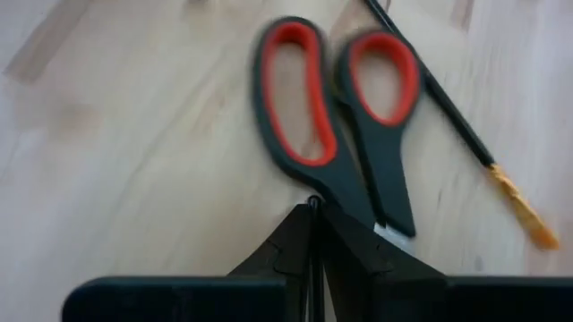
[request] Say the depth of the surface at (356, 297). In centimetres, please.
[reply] Roughly 7 centimetres
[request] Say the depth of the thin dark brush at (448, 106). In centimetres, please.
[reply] Roughly 13 centimetres
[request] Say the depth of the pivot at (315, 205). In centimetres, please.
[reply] Roughly 11 centimetres
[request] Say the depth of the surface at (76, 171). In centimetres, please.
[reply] Roughly 10 centimetres
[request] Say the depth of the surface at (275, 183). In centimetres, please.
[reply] Roughly 11 centimetres
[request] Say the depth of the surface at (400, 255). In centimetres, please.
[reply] Roughly 7 centimetres
